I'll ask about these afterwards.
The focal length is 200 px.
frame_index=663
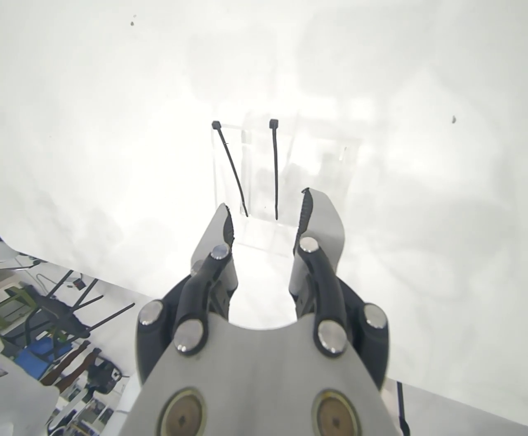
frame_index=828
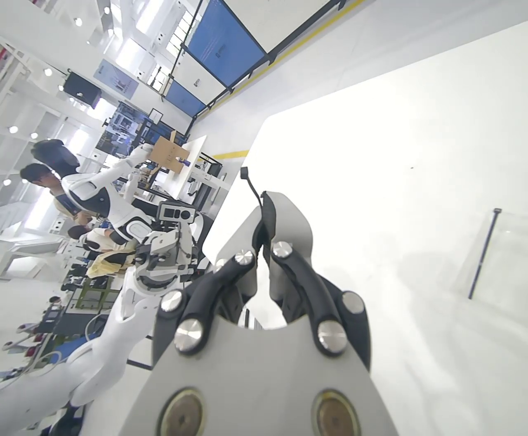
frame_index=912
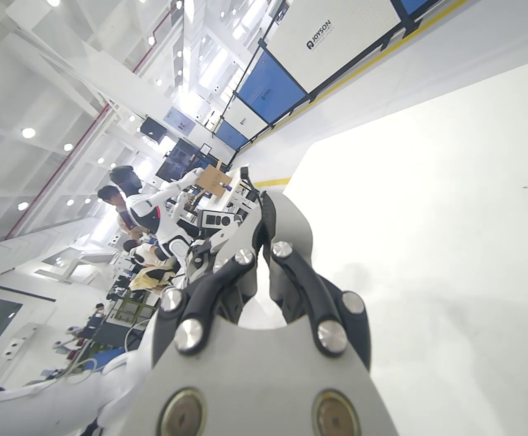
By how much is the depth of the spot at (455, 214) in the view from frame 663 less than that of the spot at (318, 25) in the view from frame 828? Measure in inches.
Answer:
74.0
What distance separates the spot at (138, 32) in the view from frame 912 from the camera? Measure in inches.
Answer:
200.3
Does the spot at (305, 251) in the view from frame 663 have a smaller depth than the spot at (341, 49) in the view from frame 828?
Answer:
Yes.
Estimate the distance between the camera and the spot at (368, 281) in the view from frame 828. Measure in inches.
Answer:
10.9
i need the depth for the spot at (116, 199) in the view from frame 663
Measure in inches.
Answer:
9.9
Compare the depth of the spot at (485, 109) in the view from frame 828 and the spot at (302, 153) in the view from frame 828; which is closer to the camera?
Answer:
spot at (485, 109) in the view from frame 828
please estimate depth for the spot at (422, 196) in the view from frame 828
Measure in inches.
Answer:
10.5
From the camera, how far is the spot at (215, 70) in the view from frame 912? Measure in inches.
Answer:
226.1
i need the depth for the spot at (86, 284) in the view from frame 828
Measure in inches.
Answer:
138.3
